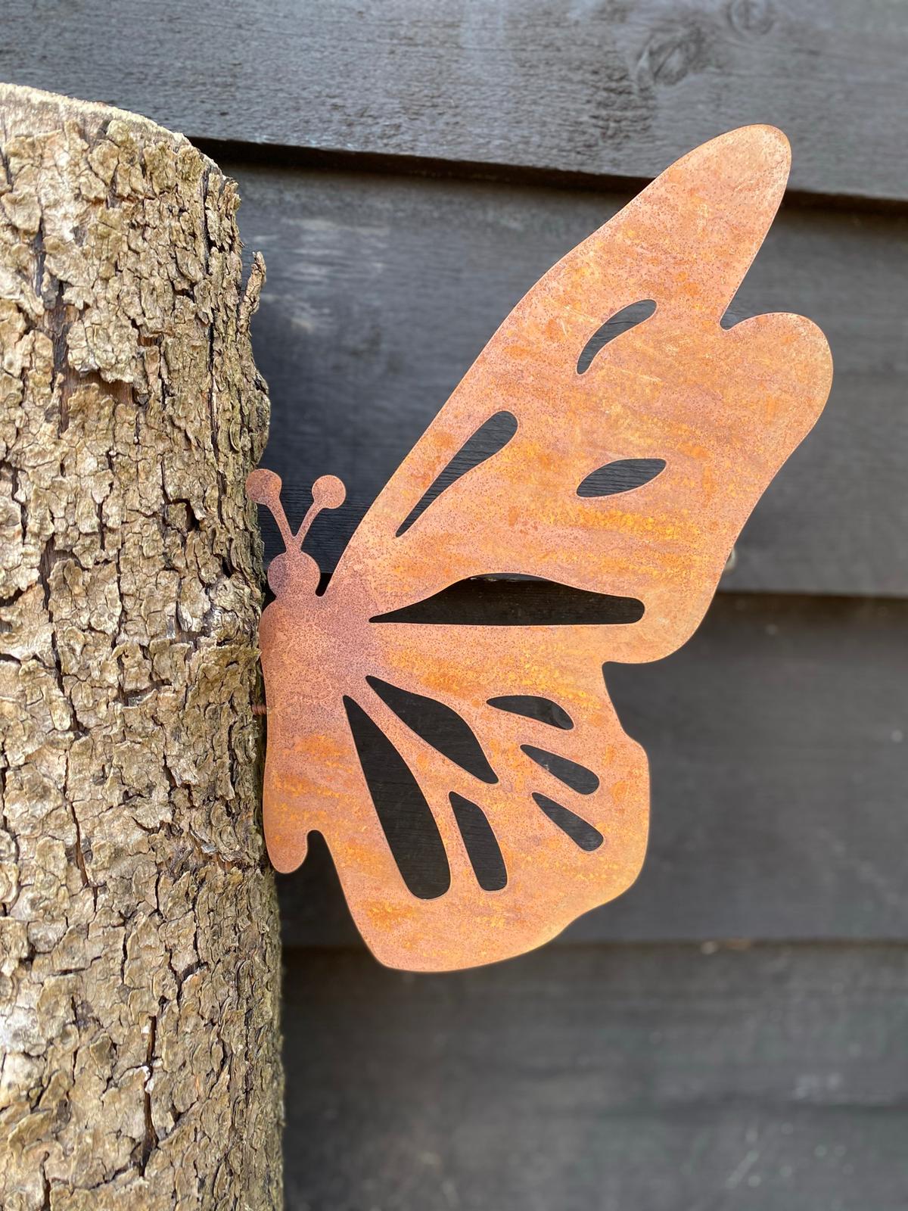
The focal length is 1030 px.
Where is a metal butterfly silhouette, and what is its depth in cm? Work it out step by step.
Position in the image: (574, 508)
Edges: (362, 932), (762, 126)
Apparent size = sqrt((762 - 362)**2 + (932 - 126)**2) = 900 px
True size ~ 22.0 cm
Distance = focal length * true size / apparent size = 1030 * 22.0 / 900 = 25.2 cm
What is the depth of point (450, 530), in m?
0.249
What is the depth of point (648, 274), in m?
0.241
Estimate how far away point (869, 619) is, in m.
0.357
